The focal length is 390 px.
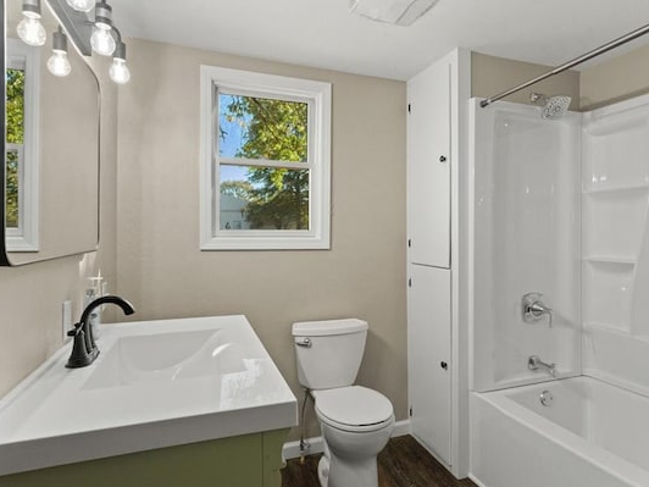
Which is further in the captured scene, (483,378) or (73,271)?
(483,378)

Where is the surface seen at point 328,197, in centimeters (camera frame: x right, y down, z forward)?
(3, -29, 242)

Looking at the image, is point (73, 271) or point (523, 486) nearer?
point (73, 271)

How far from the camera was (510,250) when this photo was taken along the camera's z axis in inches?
89.1

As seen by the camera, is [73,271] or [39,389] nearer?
[39,389]

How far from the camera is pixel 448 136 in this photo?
2.19 m

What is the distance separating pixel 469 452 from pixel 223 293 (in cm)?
161

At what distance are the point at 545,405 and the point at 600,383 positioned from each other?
0.37 meters

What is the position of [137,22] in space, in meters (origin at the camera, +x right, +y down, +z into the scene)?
(-0.90, -1.06, 1.91)

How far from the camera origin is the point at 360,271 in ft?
8.23

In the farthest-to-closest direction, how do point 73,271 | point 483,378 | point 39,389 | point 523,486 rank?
point 483,378 → point 523,486 → point 73,271 → point 39,389

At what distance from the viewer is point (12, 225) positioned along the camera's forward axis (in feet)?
3.11

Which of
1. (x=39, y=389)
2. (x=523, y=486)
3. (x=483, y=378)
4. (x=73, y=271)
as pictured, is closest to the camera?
(x=39, y=389)

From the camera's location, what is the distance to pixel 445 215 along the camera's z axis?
87.1 inches

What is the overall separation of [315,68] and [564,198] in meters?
1.73

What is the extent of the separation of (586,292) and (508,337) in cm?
63

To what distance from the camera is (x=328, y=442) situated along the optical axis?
1.91 metres

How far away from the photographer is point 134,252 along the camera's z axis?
2.09 m

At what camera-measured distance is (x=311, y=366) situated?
7.33 feet

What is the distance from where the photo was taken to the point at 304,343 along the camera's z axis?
7.29 feet

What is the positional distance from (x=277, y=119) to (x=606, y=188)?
202 cm

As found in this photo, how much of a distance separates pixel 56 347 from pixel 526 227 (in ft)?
7.65

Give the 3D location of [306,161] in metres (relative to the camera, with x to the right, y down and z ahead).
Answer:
(-0.11, -0.52, 2.49)
